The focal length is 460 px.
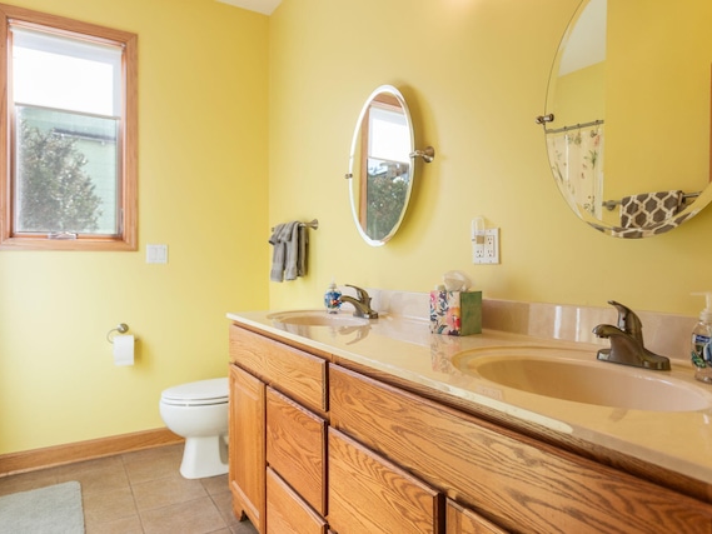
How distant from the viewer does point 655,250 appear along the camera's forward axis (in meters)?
1.06

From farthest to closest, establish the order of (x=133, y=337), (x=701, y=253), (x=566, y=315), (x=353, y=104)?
(x=133, y=337) → (x=353, y=104) → (x=566, y=315) → (x=701, y=253)

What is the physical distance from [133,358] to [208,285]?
584 millimetres

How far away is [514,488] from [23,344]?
2554 millimetres

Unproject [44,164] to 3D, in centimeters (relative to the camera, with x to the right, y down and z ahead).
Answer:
(-166, -55, 243)

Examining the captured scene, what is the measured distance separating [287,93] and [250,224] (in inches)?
33.2

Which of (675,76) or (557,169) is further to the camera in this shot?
(557,169)

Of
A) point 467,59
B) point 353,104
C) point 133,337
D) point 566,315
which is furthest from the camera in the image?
point 133,337

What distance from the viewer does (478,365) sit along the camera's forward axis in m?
0.98

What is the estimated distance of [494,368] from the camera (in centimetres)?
101

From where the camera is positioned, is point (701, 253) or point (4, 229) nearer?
point (701, 253)

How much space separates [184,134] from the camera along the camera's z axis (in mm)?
2728

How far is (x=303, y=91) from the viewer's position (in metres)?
2.59

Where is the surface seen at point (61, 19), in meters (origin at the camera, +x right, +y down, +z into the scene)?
(-1.55, -1.30, 2.40)

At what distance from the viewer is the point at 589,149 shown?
3.85 feet

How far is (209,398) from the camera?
7.08 feet

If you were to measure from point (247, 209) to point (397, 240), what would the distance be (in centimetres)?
140

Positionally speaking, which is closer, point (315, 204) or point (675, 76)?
point (675, 76)

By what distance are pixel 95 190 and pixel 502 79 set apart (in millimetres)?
2225

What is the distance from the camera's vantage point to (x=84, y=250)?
97.2 inches

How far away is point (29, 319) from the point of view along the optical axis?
2.35 m

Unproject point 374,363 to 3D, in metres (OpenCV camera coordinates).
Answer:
(0.04, 0.21, 0.98)

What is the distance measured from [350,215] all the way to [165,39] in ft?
5.28
